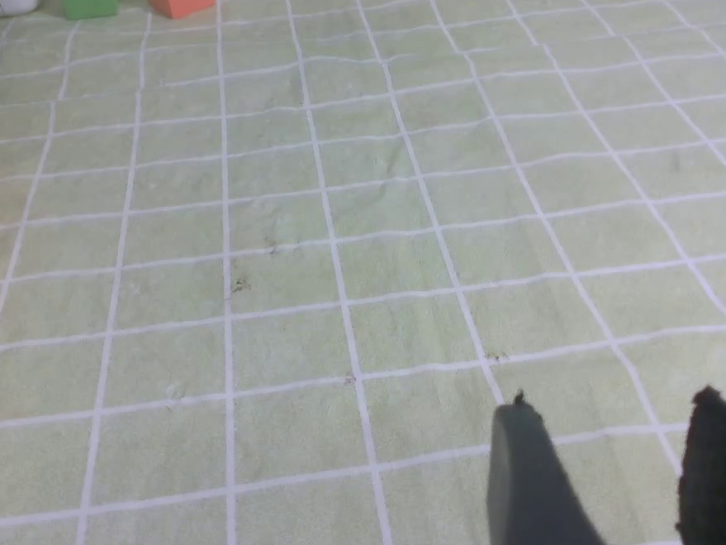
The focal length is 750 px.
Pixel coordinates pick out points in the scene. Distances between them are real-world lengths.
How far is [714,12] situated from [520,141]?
20.4 centimetres

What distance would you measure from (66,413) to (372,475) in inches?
4.71

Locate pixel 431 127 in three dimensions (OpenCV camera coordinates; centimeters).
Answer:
(3.8, -8.0, 41.8)

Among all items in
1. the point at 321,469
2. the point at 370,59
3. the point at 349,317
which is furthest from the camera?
the point at 370,59

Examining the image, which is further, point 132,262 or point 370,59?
point 370,59

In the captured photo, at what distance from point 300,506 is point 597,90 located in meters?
0.305

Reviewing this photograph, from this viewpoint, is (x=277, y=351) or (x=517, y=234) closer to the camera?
(x=277, y=351)

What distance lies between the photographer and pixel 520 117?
1.389 ft

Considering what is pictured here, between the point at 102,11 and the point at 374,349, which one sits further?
the point at 102,11

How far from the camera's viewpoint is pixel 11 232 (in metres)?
0.361

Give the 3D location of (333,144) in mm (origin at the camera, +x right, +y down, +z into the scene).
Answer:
(-16, -70, 411)

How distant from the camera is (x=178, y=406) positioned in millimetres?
283

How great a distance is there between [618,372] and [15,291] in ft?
0.850

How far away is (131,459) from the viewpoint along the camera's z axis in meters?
0.266

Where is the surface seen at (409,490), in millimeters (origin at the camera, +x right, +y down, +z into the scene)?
(16, 74, 256)

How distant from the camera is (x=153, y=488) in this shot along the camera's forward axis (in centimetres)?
25.7

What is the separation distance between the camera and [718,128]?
1.348 ft

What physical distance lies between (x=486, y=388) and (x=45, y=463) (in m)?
0.166

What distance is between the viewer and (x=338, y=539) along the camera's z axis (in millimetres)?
244

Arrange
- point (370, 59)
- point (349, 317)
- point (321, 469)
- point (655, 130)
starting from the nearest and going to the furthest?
point (321, 469)
point (349, 317)
point (655, 130)
point (370, 59)

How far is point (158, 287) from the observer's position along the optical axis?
33.2cm

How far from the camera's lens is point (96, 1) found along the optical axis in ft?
1.730
